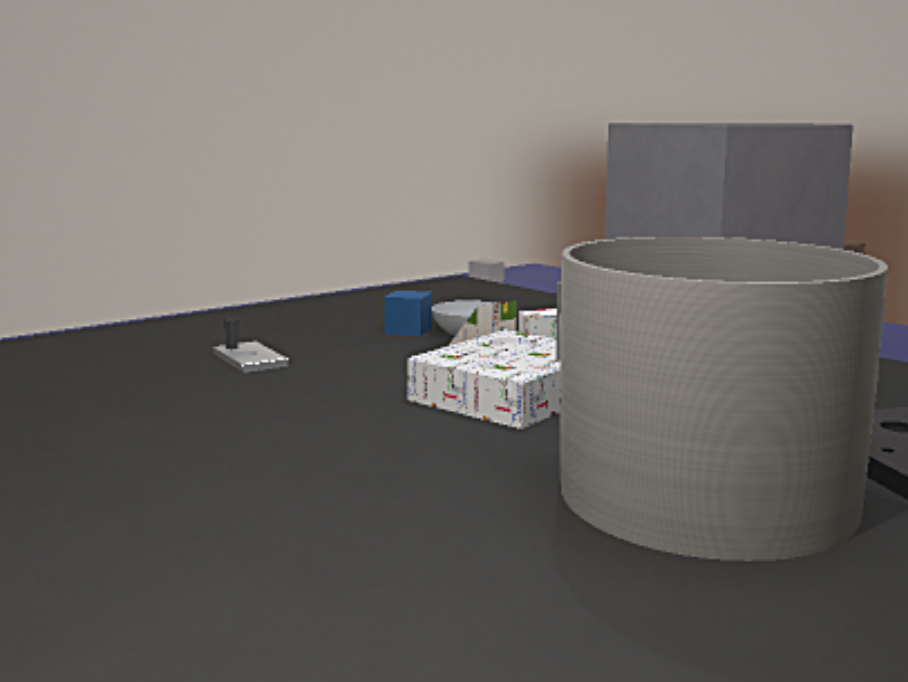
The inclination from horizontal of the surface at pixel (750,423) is 89°.
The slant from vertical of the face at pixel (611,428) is 1°.
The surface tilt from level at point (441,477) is 0°.
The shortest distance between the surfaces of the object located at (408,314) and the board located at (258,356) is 0.15 metres.
